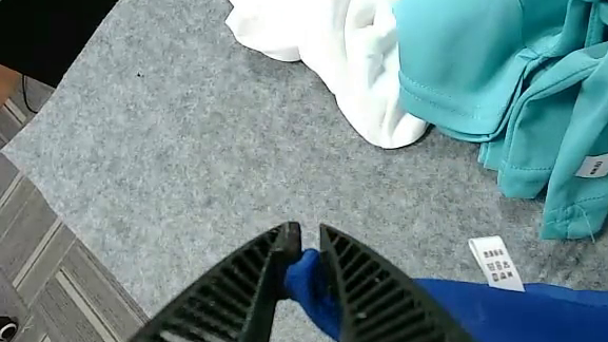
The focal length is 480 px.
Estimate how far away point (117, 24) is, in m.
0.42
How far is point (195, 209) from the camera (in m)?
0.34
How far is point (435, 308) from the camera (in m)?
0.10
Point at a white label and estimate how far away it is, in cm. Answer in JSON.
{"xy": [495, 262], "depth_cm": 25.1}
